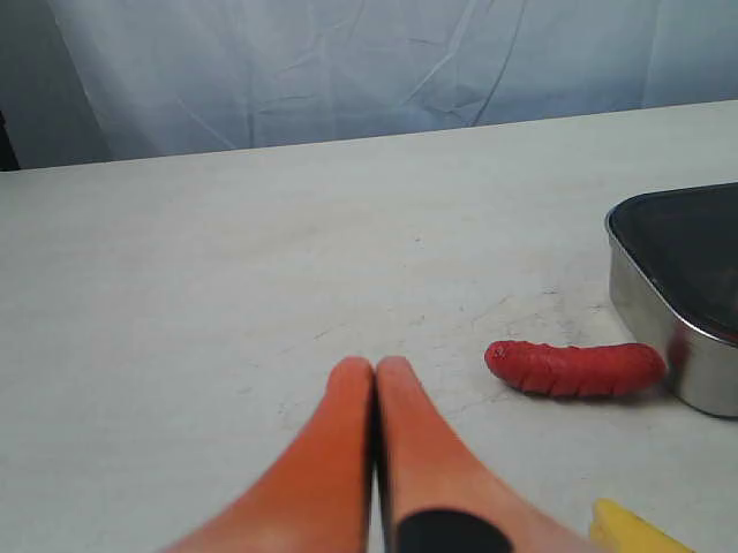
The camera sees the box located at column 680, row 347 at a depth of 0.308 m.
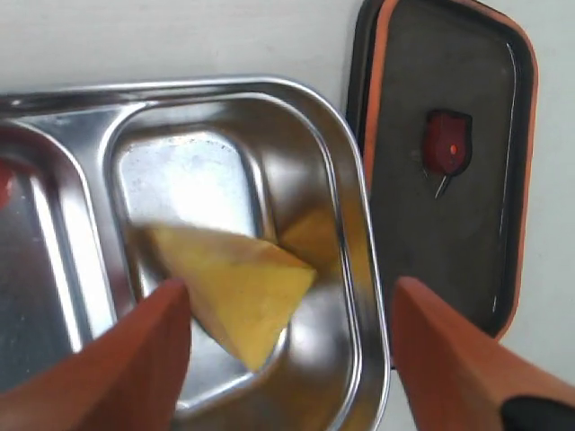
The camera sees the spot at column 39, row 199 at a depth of 0.164 m.
